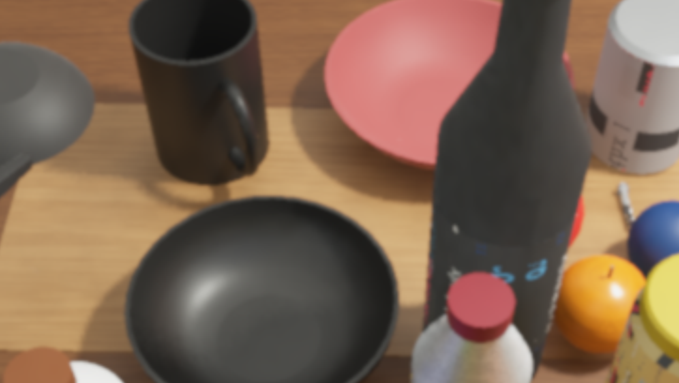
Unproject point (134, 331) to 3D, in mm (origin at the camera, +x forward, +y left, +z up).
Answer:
(618, 119, -82)

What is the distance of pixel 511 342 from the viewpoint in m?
0.484

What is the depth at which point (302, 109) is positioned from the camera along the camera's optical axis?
0.797 meters

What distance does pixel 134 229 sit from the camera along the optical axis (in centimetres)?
72.3

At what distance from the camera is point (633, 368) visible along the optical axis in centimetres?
51.5

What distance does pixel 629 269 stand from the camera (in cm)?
62.6

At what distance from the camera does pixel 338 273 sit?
67.6 cm

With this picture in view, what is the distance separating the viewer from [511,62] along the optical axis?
0.461m

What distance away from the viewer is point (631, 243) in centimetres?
66.4

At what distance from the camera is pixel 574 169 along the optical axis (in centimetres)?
49.3
